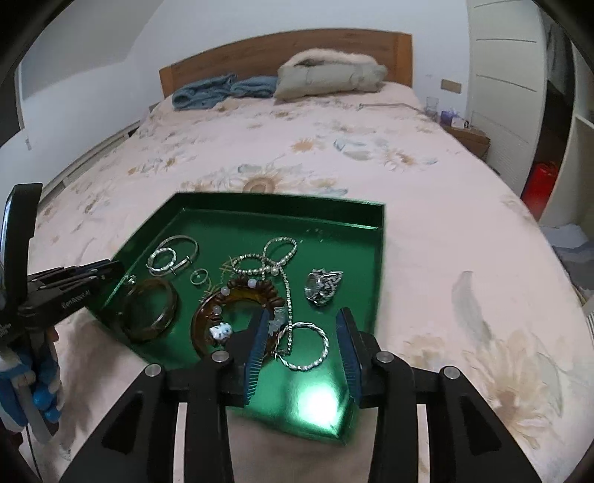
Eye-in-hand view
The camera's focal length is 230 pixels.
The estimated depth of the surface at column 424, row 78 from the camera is 1.036 meters.
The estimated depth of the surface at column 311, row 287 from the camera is 0.189 meters.
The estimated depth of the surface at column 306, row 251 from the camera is 0.234 meters.
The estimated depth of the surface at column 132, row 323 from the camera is 0.180 meters.
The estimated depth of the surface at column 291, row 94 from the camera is 0.887 meters.
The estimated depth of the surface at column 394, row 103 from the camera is 0.805 meters.
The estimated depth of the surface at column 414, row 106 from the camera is 0.796 meters.
